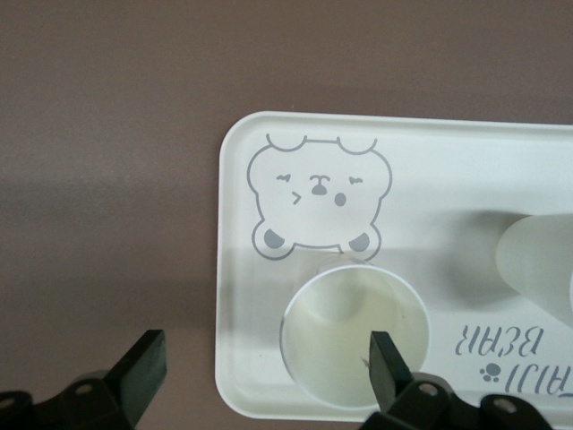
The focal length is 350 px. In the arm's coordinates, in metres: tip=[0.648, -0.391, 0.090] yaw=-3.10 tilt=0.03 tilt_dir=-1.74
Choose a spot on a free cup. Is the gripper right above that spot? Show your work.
Free cup: pixel (537, 263)
Where the gripper would land: (274, 295)
Error right in the picture ~ 0.157 m
Error up in the picture ~ 0.029 m
Picture right, in the arm's axes = (cos(yaw), sin(yaw)) = (cos(-3.10), sin(-3.10)) = (-0.999, -0.042)
Picture up, in the arm's axes = (-sin(yaw), cos(yaw)) = (0.042, -0.999)
Move = error right * picture right + error up * picture up = 0.157 * (-0.999, -0.042) + 0.029 * (0.042, -0.999) = (-0.156, -0.036) m
Goal = tip + move = (0.648, -0.391) + (-0.156, -0.036) = (0.492, -0.427) m
Distance to move = sqrt((-0.156)**2 + (-0.036)**2) = 0.160 m
Lined up (within 0.02 m)? 0.160 >= 0.02, so no
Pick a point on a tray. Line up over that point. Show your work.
Tray: pixel (431, 171)
Where the gripper would land: (274, 295)
Error right in the picture ~ 0.115 m
Error up in the picture ~ 0.087 m
Picture right, in the arm's axes = (cos(yaw), sin(yaw)) = (cos(-3.10), sin(-3.10)) = (-0.999, -0.042)
Picture up, in the arm's axes = (-sin(yaw), cos(yaw)) = (0.042, -0.999)
Move = error right * picture right + error up * picture up = 0.115 * (-0.999, -0.042) + 0.087 * (0.042, -0.999) = (-0.111, -0.092) m
Goal = tip + move = (0.648, -0.391) + (-0.111, -0.092) = (0.537, -0.483) m
Distance to move = sqrt((-0.111)**2 + (-0.092)**2) = 0.144 m
Lined up before the move (within 0.02 m)? 0.144 >= 0.02, so no
